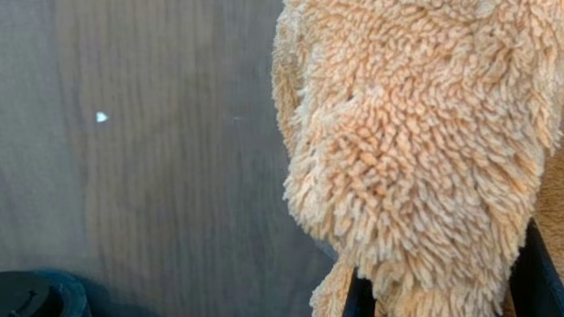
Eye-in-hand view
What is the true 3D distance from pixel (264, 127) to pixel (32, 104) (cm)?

Around 17.8 centimetres.

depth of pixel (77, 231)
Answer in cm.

Around 52.4 centimetres.

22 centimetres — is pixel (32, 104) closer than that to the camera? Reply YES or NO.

NO.

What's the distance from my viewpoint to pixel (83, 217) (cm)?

Around 51.6 centimetres.

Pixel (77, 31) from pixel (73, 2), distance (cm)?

Around 2.0 centimetres.

